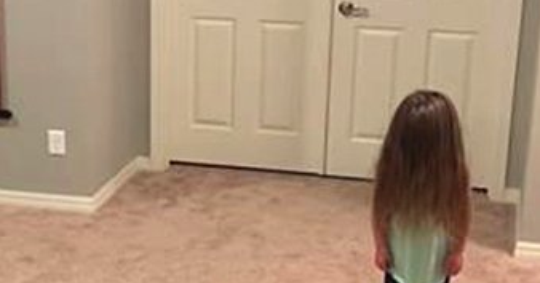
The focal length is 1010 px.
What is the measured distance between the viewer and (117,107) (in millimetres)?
4750

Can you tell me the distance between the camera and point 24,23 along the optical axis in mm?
4338

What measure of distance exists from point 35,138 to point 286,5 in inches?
54.5

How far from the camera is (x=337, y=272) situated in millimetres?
3903

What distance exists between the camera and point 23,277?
148 inches

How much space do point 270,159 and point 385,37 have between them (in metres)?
0.86

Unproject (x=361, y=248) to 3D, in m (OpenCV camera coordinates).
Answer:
(0.37, 0.44, 4.16)

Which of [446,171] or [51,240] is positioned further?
[51,240]

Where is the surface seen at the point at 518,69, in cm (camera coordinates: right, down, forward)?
(114, -33, 472)

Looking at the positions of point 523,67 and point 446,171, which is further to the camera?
point 523,67

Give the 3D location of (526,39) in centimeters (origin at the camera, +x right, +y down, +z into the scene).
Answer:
(116, -47, 467)

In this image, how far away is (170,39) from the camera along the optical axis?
505 cm

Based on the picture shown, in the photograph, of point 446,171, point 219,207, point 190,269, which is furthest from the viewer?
point 219,207

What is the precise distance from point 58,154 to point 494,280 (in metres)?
1.95

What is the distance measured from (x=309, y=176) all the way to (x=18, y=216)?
1500 mm

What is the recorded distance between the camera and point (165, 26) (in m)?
5.03

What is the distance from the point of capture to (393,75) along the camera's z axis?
4.92 meters

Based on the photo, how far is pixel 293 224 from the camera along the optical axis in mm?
4421

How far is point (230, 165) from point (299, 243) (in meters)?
1.12

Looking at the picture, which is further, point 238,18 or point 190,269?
point 238,18

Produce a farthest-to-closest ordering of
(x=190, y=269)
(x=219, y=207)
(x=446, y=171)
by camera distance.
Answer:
(x=219, y=207), (x=190, y=269), (x=446, y=171)

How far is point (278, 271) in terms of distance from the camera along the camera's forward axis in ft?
12.8

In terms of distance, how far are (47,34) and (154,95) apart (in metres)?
0.91
